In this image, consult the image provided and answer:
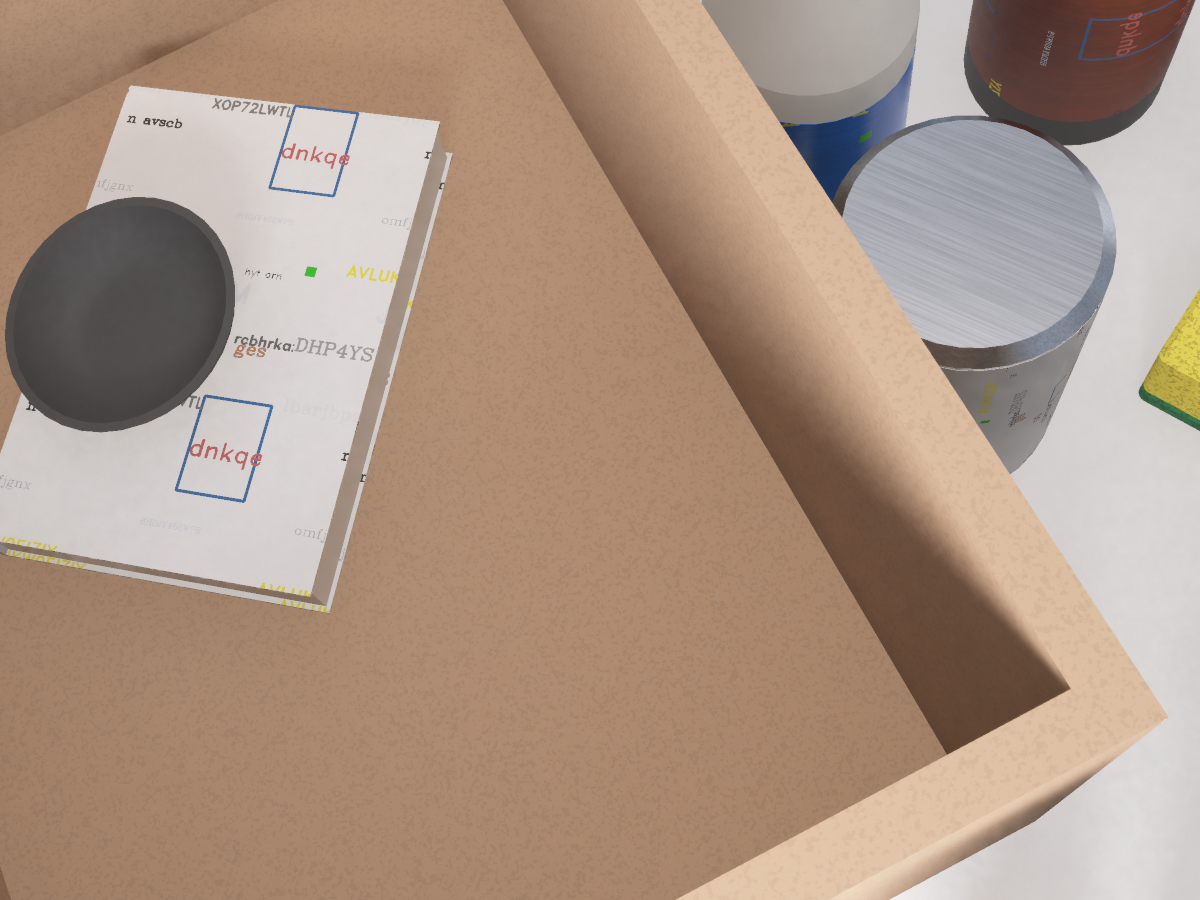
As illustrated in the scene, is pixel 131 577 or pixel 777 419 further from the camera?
pixel 131 577

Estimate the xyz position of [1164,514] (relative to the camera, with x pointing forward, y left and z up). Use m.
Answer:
(0.470, -0.175, -0.020)

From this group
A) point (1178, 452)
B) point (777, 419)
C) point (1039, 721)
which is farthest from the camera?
point (1178, 452)

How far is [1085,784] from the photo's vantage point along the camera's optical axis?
44.5cm

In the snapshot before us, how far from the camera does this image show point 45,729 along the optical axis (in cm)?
48.6

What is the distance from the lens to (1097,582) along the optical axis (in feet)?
1.52

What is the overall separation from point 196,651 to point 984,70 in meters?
0.32

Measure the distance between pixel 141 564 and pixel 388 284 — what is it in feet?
0.39

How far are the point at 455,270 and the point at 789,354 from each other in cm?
17.6

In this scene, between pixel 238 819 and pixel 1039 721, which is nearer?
pixel 1039 721

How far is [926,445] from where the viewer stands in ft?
1.01

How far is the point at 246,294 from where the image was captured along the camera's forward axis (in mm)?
507

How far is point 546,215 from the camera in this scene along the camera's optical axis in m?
0.53

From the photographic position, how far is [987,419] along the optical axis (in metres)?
0.41

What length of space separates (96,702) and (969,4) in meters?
0.38

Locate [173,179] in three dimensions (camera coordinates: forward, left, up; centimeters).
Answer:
(52.7, 14.8, 9.4)

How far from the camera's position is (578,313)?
51.4cm
